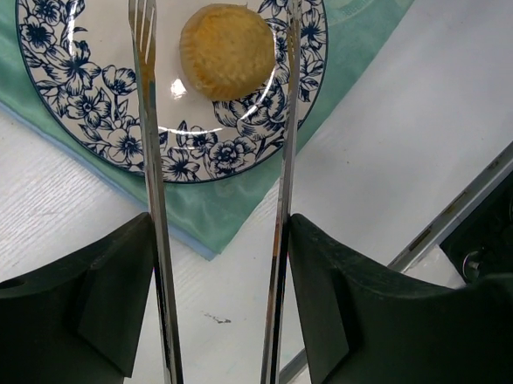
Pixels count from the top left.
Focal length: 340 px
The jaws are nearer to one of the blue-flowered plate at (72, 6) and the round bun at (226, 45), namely the round bun.
